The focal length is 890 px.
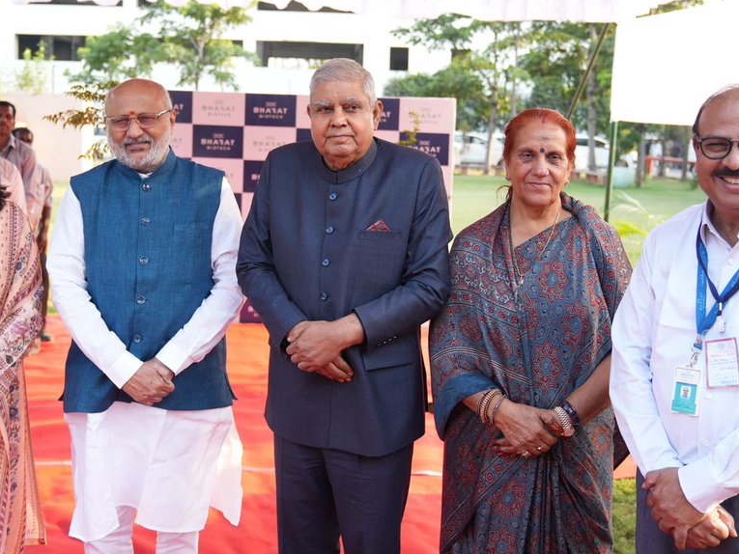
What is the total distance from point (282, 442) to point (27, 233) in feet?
3.38

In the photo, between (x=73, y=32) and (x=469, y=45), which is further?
(x=73, y=32)

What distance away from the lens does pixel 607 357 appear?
2.32 metres

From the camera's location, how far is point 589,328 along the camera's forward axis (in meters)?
2.31

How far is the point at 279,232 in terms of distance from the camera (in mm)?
2520

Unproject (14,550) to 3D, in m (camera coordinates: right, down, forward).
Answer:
(-1.10, 0.84, 2.73)

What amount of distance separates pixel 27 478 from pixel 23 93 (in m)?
19.9

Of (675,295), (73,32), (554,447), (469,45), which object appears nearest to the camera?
(675,295)

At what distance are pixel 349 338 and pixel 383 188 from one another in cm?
44

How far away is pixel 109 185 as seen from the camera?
2.67 m

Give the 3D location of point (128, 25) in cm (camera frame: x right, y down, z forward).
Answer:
(-689, -721, 2515)

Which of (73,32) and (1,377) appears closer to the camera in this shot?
(1,377)

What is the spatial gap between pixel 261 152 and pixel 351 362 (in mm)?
4741

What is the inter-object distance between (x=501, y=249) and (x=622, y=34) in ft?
12.0

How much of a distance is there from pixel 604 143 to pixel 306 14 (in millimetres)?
10435

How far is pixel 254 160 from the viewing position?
6.98m

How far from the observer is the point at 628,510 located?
400cm

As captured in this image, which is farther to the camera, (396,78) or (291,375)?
(396,78)

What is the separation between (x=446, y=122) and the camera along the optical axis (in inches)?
278

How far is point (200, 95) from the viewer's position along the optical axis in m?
6.90

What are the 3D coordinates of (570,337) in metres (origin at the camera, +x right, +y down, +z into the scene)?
(0.52, 0.16, 2.31)

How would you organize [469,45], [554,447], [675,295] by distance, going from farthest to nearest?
[469,45] → [554,447] → [675,295]

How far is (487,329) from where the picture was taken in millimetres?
2355
